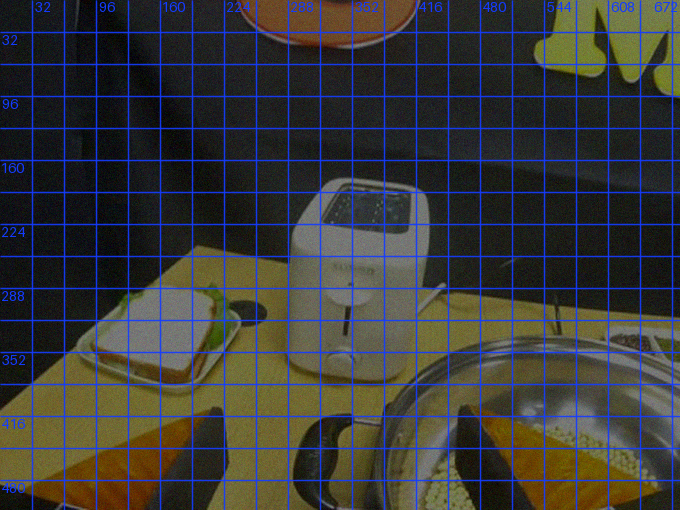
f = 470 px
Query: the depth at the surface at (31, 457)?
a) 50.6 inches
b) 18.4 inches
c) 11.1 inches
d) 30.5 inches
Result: c) 11.1 inches
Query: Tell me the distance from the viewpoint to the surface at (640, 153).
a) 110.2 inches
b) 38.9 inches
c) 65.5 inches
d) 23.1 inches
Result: d) 23.1 inches
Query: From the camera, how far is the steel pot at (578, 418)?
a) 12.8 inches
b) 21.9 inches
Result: a) 12.8 inches
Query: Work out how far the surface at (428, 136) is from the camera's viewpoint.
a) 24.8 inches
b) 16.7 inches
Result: a) 24.8 inches
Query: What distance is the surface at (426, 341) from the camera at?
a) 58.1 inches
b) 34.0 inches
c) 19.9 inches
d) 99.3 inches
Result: c) 19.9 inches
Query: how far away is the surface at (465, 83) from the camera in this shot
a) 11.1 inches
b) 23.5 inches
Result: b) 23.5 inches
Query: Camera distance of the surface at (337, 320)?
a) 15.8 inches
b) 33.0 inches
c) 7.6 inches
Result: a) 15.8 inches
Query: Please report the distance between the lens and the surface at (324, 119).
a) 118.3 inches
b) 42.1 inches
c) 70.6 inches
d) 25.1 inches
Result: d) 25.1 inches
